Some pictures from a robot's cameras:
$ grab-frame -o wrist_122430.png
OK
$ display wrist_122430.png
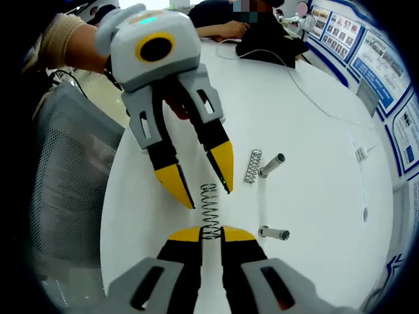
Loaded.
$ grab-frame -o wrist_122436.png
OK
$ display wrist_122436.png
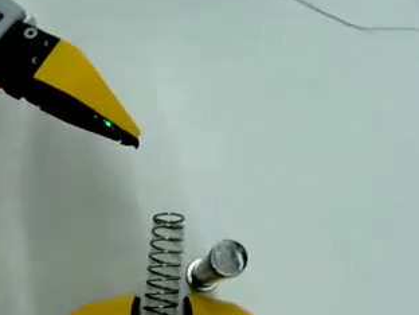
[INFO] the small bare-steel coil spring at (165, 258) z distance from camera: 128 mm
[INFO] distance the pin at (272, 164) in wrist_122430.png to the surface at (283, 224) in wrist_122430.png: 95 mm
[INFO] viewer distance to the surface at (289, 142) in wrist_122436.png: 174 mm
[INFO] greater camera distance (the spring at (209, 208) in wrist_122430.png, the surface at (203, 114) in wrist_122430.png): the spring at (209, 208) in wrist_122430.png
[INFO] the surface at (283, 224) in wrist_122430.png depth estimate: 169 mm
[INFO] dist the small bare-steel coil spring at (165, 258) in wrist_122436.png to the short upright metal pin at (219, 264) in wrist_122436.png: 59 mm
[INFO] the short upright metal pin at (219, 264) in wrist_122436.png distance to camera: 77 mm
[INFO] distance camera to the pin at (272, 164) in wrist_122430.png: 157 mm
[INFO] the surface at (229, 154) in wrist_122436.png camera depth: 163 mm
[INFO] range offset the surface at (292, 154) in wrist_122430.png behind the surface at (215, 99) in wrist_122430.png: 97 mm
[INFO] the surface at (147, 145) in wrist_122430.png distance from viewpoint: 109 mm
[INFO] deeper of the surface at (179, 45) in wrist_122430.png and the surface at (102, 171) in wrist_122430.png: the surface at (102, 171) in wrist_122430.png
